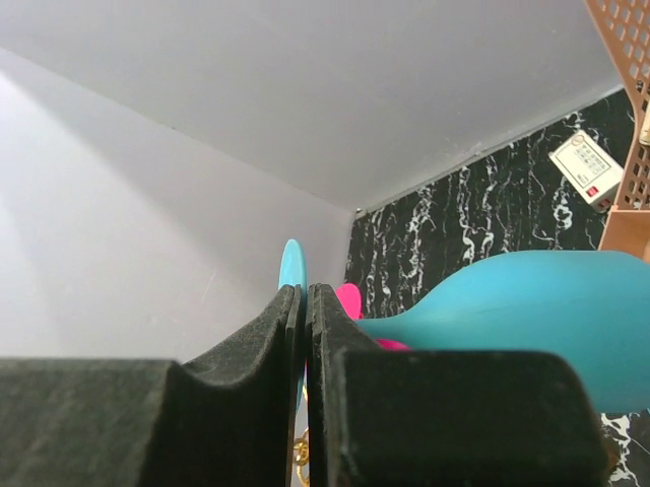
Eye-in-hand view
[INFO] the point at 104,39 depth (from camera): 72.0 cm
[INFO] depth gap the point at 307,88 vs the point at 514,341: 58.8 cm
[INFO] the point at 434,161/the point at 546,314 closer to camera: the point at 546,314
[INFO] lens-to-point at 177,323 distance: 83.1 cm
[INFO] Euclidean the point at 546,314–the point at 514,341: 1.7 cm
